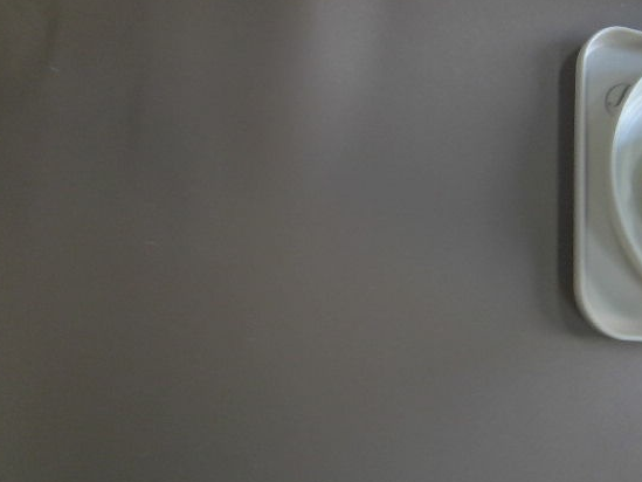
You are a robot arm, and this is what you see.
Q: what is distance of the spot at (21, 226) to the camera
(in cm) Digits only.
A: 26.4
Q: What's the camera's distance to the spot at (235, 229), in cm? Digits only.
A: 29.0
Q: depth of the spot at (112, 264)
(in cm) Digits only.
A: 27.4
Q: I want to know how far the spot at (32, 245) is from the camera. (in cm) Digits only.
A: 26.5
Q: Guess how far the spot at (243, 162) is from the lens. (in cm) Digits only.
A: 29.3
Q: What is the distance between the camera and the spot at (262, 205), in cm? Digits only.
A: 29.5
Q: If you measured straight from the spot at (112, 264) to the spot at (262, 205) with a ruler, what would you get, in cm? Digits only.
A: 8.1
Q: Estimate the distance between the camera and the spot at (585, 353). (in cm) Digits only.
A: 34.5
